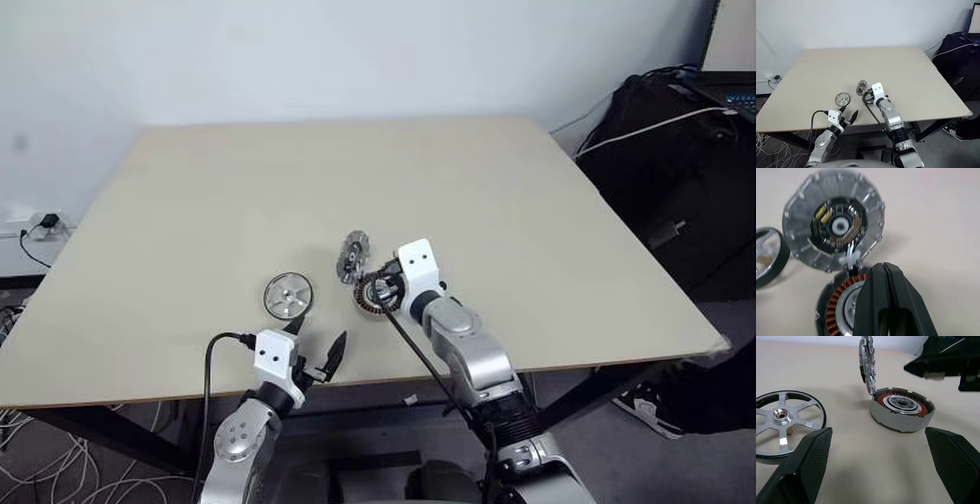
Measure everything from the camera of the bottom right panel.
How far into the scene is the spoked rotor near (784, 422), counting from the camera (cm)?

~12.6cm.

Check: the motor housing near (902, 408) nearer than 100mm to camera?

Nope.

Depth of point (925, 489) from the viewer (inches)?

~4.6in.

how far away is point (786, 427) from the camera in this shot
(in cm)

~12.5cm.

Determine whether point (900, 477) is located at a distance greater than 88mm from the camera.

Yep.

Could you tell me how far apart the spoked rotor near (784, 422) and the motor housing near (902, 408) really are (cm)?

~14.1cm.

